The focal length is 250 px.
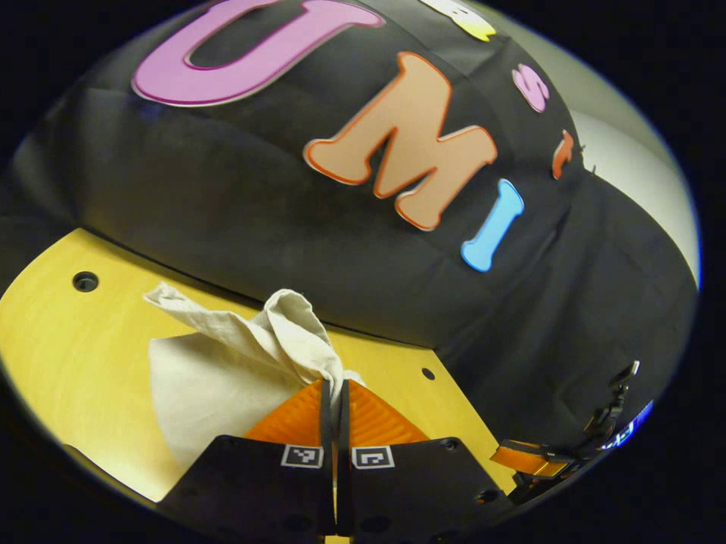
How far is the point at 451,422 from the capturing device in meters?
0.434

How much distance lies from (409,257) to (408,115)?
0.943 ft

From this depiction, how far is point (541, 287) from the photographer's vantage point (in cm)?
68.4

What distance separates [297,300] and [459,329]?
666mm

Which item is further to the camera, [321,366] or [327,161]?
[327,161]

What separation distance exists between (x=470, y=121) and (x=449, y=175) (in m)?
0.128

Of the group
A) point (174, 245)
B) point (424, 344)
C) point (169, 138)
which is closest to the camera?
point (169, 138)

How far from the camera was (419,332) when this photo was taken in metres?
0.630

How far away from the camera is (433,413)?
0.444m

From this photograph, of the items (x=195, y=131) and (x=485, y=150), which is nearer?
(x=195, y=131)

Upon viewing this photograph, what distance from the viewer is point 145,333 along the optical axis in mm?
237

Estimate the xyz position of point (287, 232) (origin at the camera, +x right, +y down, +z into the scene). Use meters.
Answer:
(-0.112, -0.069, 0.347)

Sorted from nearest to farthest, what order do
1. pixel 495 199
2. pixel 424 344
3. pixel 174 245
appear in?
pixel 174 245
pixel 495 199
pixel 424 344

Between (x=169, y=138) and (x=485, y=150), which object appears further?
(x=485, y=150)

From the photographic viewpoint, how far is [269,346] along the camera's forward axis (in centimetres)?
13.3

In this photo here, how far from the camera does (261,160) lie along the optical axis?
0.263 metres

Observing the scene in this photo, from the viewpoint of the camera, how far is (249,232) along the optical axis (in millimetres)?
324

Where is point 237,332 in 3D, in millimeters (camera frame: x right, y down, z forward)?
(-79, 44, 135)

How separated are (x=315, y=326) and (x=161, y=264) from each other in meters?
0.414

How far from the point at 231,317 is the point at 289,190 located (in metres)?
0.238

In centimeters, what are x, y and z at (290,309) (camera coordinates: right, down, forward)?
(-5.0, 3.0, 16.1)

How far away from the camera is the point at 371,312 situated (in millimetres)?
519

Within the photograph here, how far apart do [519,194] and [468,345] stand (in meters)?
0.609
